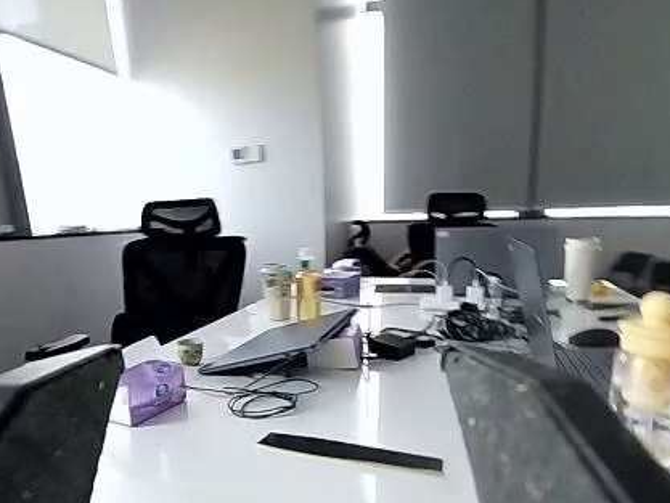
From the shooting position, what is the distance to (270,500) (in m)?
0.457

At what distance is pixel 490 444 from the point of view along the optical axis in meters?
0.083

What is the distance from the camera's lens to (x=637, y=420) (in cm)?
56.7

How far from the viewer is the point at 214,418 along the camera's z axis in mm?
654

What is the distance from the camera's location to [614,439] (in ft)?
0.207

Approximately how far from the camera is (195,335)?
3.645 feet

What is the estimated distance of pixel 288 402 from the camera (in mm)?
710

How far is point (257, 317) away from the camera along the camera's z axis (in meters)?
1.297

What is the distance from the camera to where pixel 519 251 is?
34.62 inches

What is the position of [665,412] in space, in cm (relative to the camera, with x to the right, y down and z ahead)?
(37.0, 18.2, 55.8)

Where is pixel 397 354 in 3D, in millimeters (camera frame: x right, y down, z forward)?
(121, 199, 933)

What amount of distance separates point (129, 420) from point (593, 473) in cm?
67.0

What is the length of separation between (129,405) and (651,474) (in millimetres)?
666

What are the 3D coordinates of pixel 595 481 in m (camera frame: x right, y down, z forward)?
(0.031, 0.027, 0.058)
